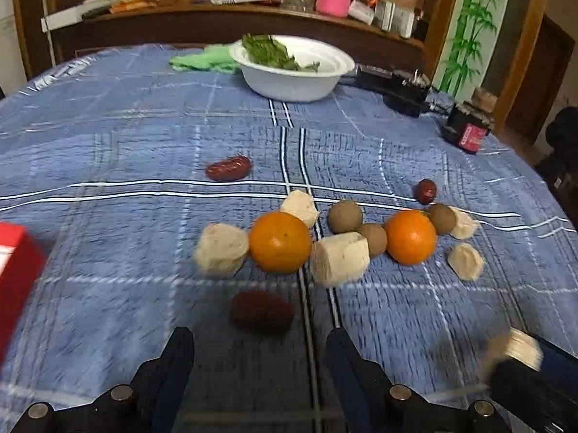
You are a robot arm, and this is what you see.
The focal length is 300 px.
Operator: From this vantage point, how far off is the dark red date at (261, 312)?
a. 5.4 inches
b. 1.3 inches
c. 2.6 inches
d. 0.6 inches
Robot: a
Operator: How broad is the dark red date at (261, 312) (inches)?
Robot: 0.8 inches
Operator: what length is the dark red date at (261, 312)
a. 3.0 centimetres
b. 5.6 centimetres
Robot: a
